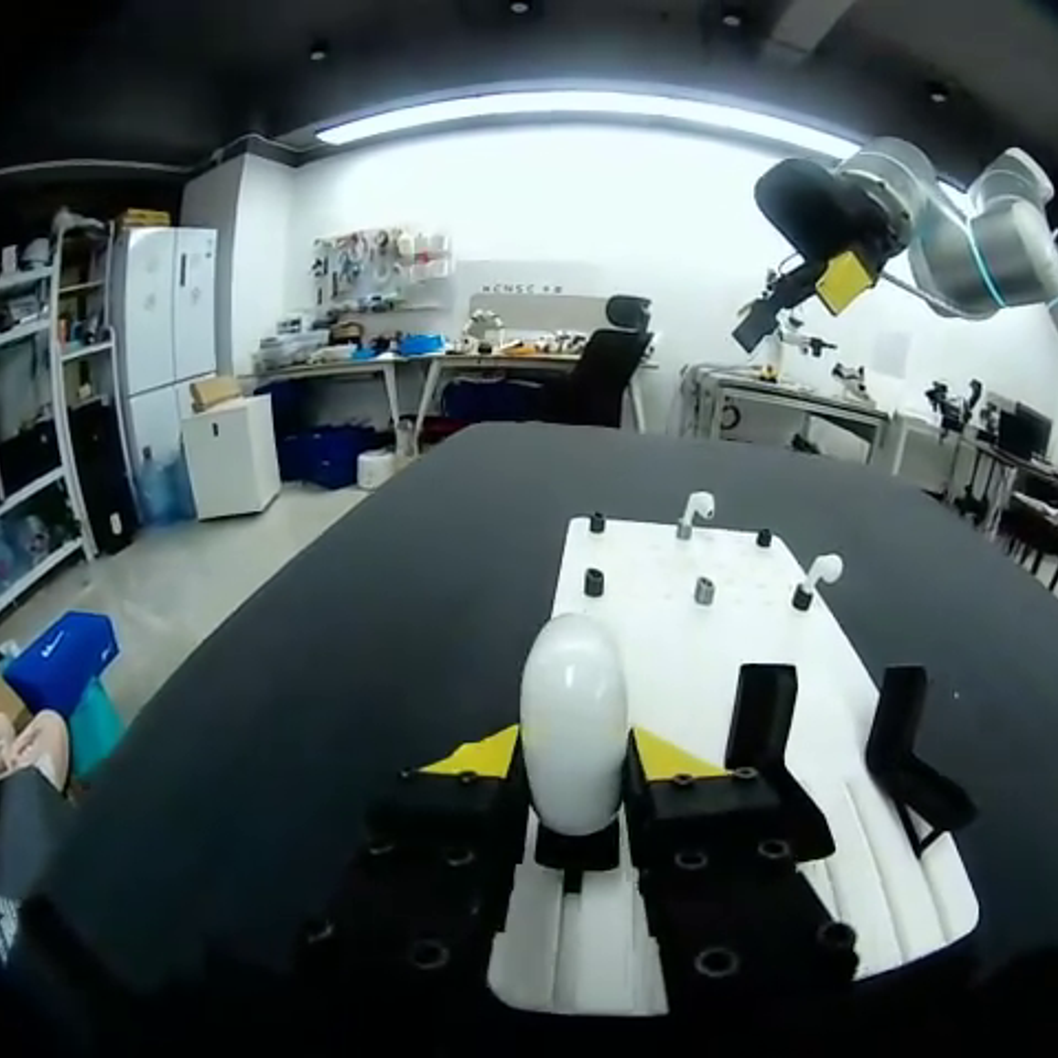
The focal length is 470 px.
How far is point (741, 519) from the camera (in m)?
0.381
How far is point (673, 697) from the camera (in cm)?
18.4
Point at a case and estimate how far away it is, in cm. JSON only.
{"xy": [574, 710], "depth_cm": 9.4}
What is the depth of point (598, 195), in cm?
237.2
